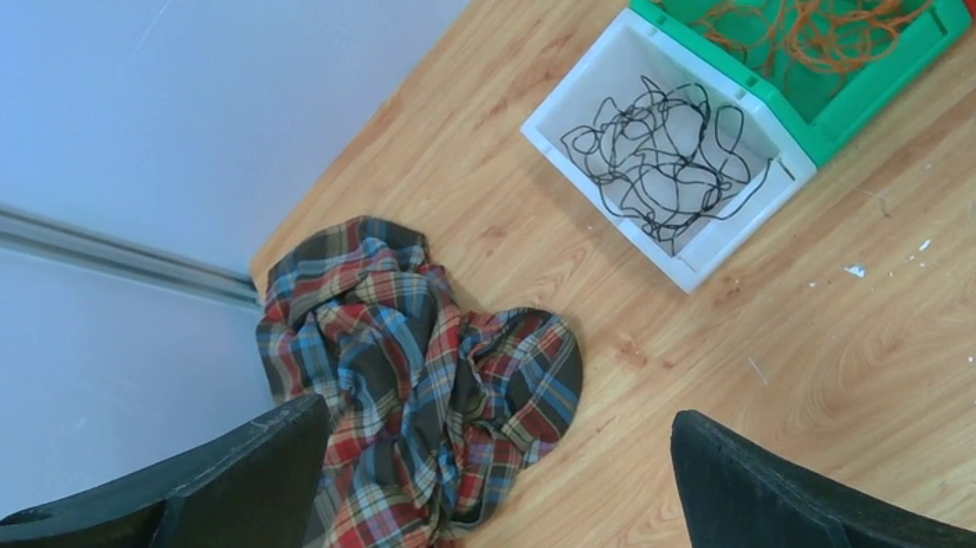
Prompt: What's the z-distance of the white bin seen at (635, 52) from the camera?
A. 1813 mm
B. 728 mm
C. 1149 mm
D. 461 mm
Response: D. 461 mm

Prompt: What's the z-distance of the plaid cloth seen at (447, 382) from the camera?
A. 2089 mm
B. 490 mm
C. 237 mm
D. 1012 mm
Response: B. 490 mm

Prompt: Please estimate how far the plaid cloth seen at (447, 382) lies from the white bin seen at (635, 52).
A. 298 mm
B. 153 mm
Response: A. 298 mm

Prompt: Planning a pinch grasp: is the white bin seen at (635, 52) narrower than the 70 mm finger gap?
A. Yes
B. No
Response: B. No

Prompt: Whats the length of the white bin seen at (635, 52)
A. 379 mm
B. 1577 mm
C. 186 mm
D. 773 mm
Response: C. 186 mm

